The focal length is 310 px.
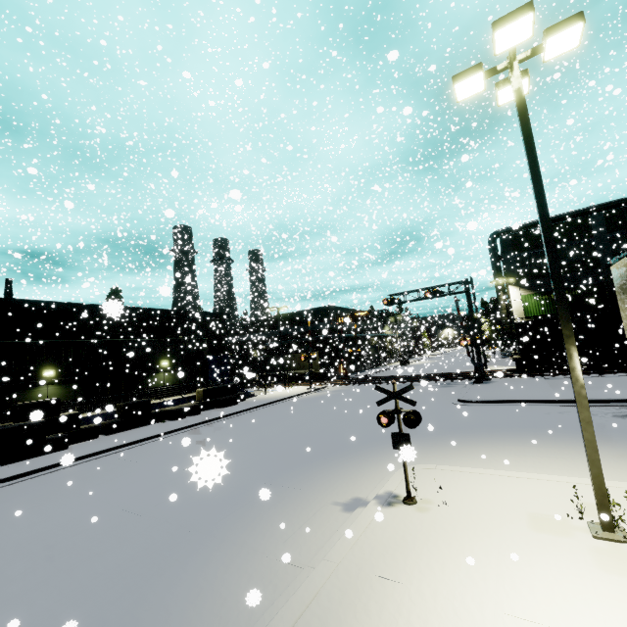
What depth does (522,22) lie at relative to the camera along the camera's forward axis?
608cm

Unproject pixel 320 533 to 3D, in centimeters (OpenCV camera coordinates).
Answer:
(17, 511, 728)

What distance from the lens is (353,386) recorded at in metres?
34.7

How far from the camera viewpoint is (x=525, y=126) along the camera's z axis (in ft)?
22.3

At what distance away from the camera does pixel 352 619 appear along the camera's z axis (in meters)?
4.54

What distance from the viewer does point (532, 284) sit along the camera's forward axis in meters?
34.3

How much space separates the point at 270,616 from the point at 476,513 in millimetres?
4735

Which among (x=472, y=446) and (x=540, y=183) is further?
(x=472, y=446)

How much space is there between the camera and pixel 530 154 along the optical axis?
673 centimetres

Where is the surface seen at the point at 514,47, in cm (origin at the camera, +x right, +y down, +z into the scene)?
(427, -564, 664)

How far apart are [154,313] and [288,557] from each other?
112 feet

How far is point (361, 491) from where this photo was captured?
9.21 m

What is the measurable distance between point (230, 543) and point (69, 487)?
9059 mm

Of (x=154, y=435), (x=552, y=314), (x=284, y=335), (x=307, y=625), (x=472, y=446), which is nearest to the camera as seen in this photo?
(x=307, y=625)

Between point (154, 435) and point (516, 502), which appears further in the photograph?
point (154, 435)

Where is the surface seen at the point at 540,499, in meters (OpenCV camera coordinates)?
(5.27, 4.31, 7.28)

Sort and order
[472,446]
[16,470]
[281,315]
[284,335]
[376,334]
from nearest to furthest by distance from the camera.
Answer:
[472,446]
[16,470]
[281,315]
[284,335]
[376,334]

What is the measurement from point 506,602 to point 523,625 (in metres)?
0.38

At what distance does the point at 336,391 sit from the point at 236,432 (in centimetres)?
1587

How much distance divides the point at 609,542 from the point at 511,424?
9.61 m

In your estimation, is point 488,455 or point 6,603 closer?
point 6,603

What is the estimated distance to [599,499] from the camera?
5.87 metres

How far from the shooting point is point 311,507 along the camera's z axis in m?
8.53
